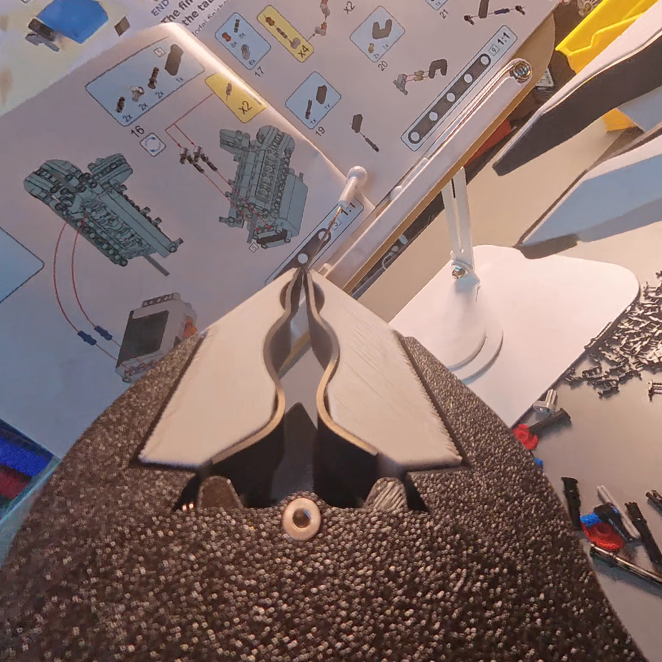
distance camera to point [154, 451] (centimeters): 6.5
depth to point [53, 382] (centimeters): 12.1
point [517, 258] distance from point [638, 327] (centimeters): 11.5
